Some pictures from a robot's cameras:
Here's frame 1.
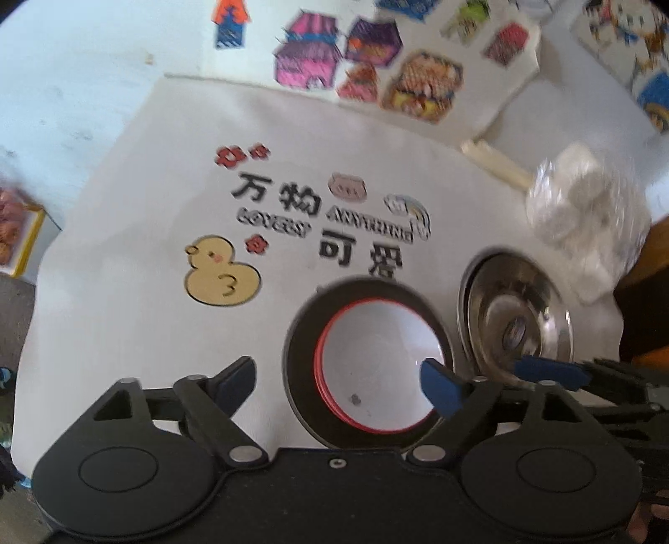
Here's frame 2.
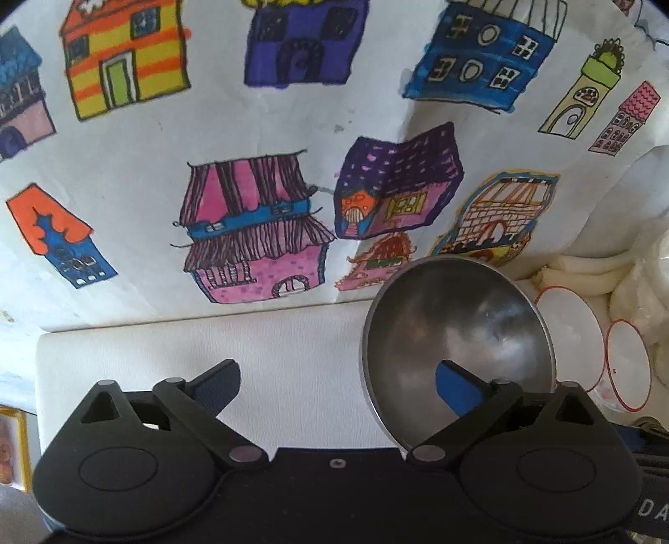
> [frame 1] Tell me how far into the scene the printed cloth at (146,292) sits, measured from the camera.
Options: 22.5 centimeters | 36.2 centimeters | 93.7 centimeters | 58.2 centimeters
22.5 centimeters
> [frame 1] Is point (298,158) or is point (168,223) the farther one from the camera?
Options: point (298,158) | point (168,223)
point (298,158)
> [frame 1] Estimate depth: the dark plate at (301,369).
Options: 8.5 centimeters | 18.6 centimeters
18.6 centimeters
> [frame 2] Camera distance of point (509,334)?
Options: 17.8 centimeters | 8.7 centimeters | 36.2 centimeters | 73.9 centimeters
17.8 centimeters
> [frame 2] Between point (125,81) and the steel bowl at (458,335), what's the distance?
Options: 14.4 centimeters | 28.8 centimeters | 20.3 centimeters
20.3 centimeters
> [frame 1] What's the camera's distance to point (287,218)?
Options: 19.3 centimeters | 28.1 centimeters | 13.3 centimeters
28.1 centimeters
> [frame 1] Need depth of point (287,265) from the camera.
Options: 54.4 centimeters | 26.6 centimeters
26.6 centimeters
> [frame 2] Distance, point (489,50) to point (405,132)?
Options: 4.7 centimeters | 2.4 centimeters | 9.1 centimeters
4.7 centimeters
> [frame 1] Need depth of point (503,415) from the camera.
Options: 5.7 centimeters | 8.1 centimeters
8.1 centimeters
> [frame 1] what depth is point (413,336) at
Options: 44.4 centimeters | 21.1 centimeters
21.1 centimeters
